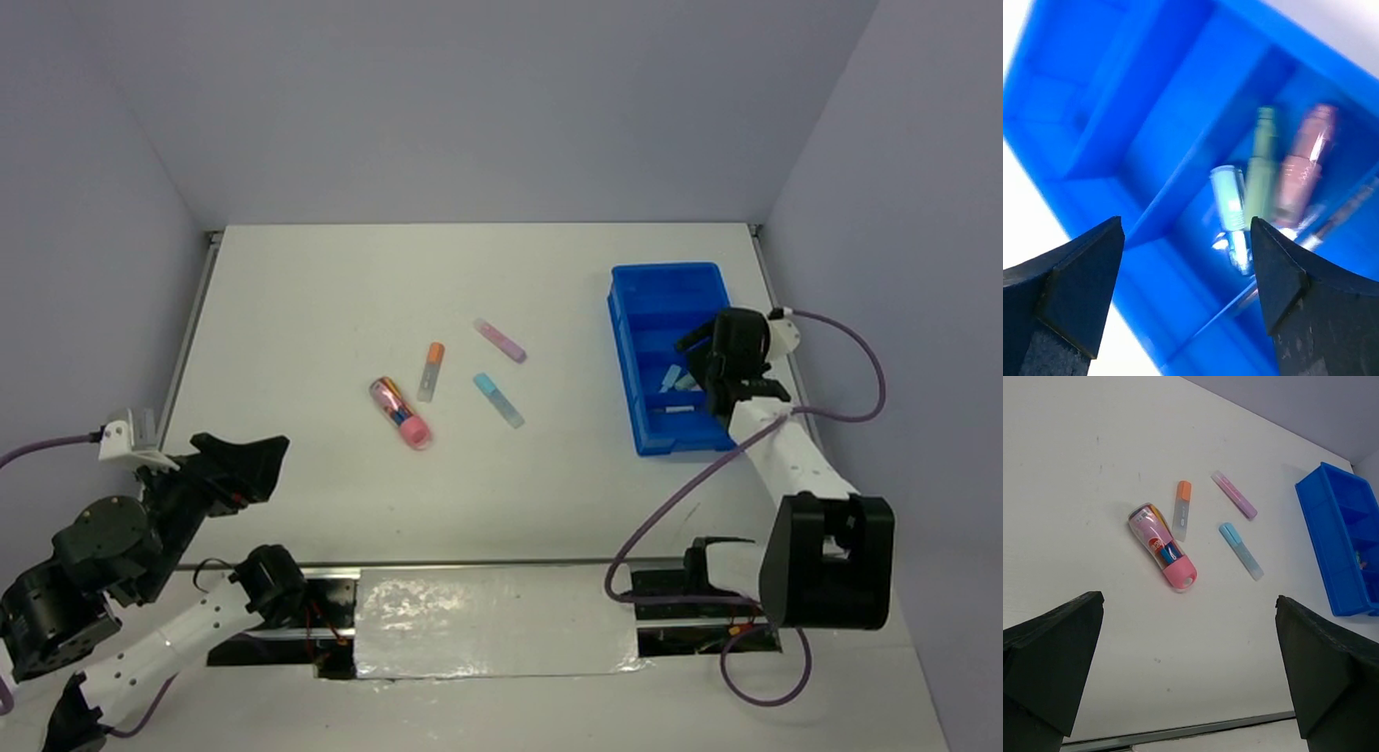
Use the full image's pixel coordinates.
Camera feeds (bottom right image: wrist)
Prompt: How much distance separates the camera from the tray at <1336, 563>?
Response: 655 millimeters

Prompt: For my depth test, please say which of the blue marker at <1241, 551> and the point at <1009, 437> is the farther object.
Response: the blue marker at <1241, 551>

Prompt: Measure how much further back the orange-capped marker at <1182, 510> is relative to the point at <1198, 702>.
Response: 108 millimeters

